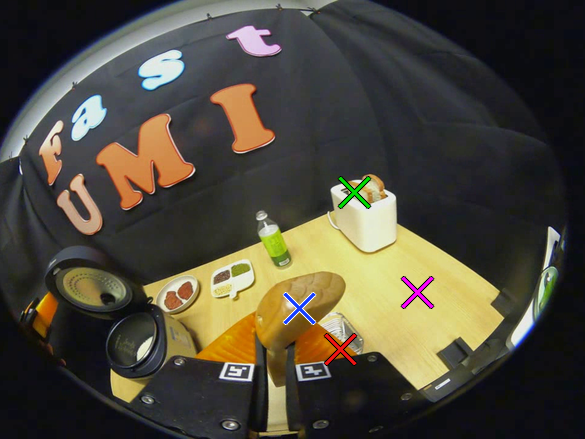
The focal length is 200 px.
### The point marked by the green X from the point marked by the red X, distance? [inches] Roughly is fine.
20

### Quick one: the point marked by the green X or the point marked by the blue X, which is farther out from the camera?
point marked by the green X

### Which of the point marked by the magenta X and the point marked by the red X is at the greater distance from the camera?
point marked by the magenta X

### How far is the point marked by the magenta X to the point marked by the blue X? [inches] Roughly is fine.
16

